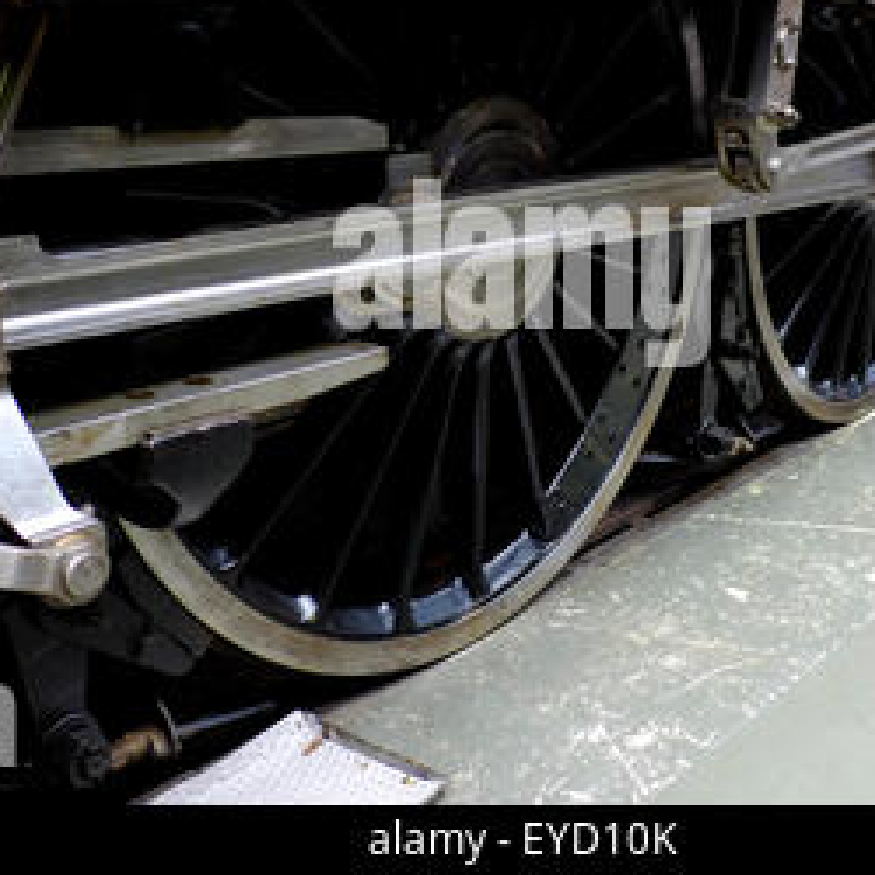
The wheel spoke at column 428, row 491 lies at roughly 496.4 cm from the camera.
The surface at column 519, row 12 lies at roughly 515.8 cm from the camera.
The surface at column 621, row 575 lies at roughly 536.8 cm from the camera.
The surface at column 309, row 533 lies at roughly 520.6 cm from the camera.
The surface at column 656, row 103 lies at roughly 545.2 cm from the camera.
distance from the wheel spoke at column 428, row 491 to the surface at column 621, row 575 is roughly 69.0 cm
